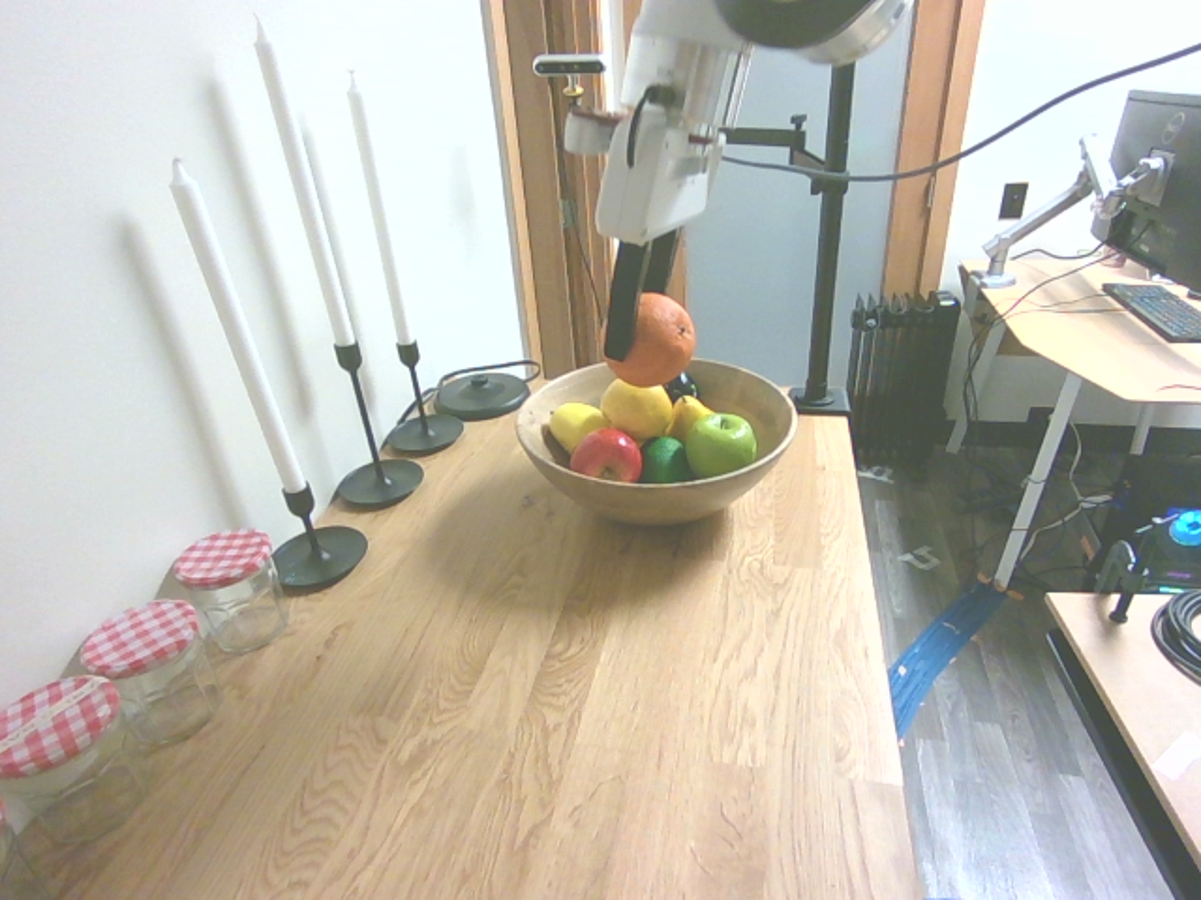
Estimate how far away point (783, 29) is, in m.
0.39
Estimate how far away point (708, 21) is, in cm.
48.0
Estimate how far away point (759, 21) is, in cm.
39.6
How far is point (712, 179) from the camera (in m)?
0.63
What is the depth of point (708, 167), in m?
0.61
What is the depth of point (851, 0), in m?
0.38
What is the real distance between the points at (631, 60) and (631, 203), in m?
0.12
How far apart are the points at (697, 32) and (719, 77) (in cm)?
3.1
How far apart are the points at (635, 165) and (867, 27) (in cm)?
15.3
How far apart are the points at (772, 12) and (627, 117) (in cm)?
11.3
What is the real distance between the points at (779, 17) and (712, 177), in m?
0.24
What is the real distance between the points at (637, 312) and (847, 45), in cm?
21.8
